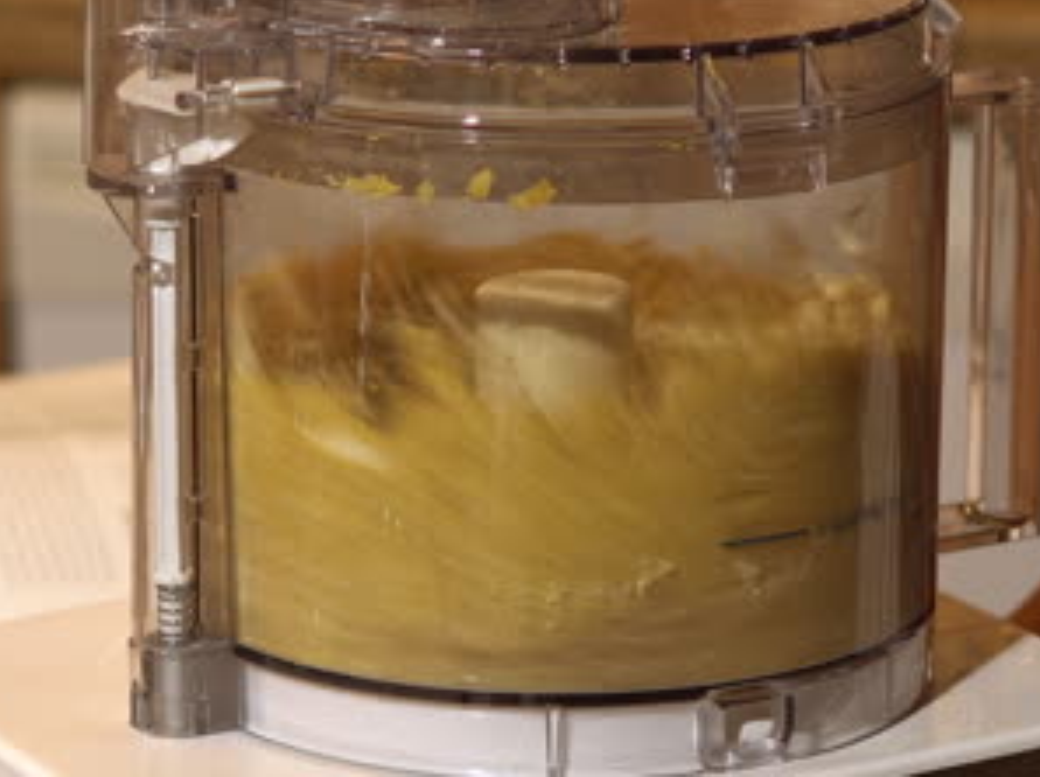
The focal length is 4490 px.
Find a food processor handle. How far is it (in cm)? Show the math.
Pixel: (1010, 309)
Endpoints: (1003, 540), (1020, 78)
Size in pixels = √((1020 - 1003)² + (540 - 78)²) = 462 px
True size ≈ 11.7 cm
Depth = focal length · true size / size in pixels = 4490 · 11.7 / 462 = 113.7 cm
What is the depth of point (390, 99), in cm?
105.0
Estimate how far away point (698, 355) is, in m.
1.051
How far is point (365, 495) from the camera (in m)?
1.065
